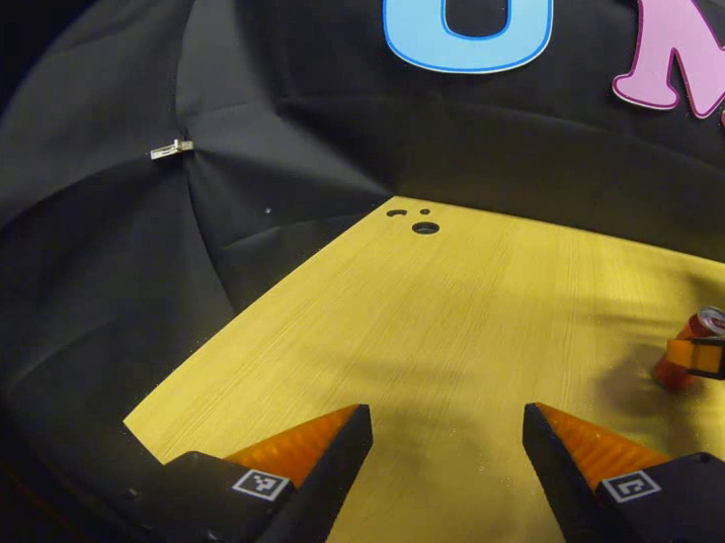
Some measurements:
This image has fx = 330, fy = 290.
Can you tell how far point (708, 236) is from the camera?
(A) 69.9 cm
(B) 34.7 cm
(C) 17.3 cm
(D) 140.7 cm
Answer: (B) 34.7 cm
How much distance separates the camera from point (636, 137)?
(A) 20.3 cm
(B) 34.2 cm
Answer: (B) 34.2 cm
what is distance of point (541, 74) to the camera
(A) 52.6 cm
(B) 25.3 cm
(C) 36.4 cm
Answer: (C) 36.4 cm
From where this photo was taken, how far away is point (663, 243)?
(A) 198.0 cm
(B) 420.5 cm
(C) 43.9 cm
(D) 93.2 cm
Answer: (C) 43.9 cm
What is the depth value of point (526, 340)?
(A) 65.6 cm
(B) 35.5 cm
Answer: (B) 35.5 cm
